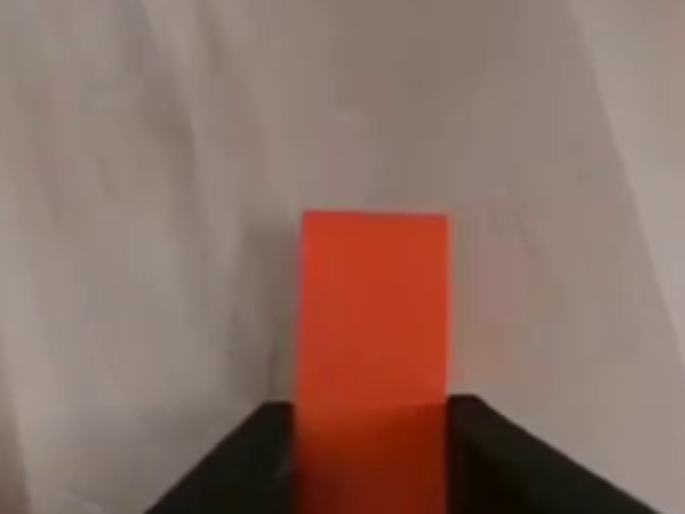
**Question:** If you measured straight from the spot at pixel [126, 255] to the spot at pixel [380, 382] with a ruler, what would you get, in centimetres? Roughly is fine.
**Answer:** about 4 cm

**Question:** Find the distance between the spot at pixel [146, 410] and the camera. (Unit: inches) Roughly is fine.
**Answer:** about 4 in

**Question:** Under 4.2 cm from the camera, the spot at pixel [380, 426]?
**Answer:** no

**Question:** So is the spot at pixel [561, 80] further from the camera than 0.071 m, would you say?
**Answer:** yes

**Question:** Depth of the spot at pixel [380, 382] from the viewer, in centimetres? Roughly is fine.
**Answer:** about 9 cm

